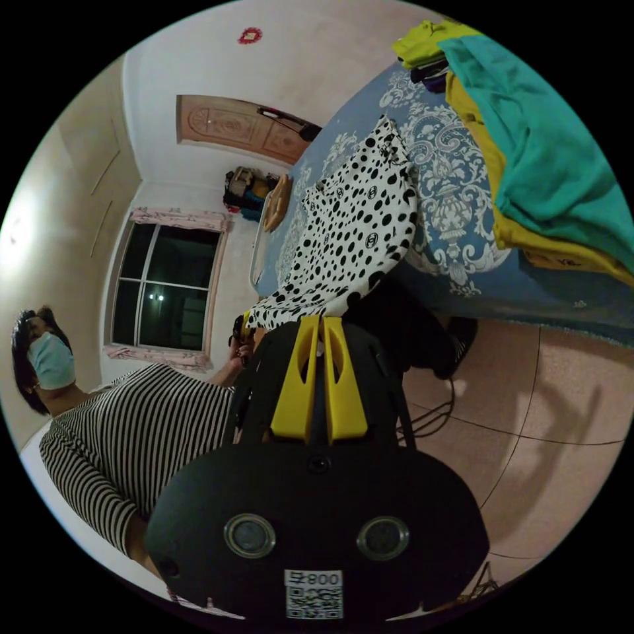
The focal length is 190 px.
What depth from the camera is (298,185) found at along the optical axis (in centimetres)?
94.5

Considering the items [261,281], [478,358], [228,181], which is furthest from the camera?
[228,181]

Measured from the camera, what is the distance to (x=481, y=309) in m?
0.280

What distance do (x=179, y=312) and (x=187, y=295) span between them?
1.235 ft

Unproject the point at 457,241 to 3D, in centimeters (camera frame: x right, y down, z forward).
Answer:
(20.5, -12.2, 21.3)

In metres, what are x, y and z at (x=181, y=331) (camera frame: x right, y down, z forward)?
(-2.783, 0.149, 3.135)

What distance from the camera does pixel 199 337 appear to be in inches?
130.89

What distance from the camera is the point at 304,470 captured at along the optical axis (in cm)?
4.3

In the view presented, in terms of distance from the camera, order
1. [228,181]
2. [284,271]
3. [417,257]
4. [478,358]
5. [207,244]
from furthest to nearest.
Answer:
[207,244] > [228,181] > [284,271] > [478,358] > [417,257]

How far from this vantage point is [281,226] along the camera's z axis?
1.159 m

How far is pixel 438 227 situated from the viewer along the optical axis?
239 millimetres

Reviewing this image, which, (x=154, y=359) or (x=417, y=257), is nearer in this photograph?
(x=417, y=257)

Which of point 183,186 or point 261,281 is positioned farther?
point 183,186

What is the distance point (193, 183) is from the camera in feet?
8.590

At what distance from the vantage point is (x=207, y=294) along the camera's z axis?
3338 mm

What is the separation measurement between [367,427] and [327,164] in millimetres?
946

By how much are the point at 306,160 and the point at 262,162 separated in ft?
8.339

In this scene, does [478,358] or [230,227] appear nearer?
[478,358]

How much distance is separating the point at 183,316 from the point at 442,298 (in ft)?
13.476

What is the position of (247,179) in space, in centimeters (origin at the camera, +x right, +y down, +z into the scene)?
(-123.7, -248.8, 248.6)

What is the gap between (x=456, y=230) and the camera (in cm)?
21.2

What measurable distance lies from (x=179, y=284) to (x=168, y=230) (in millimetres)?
1231

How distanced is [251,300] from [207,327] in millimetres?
1017
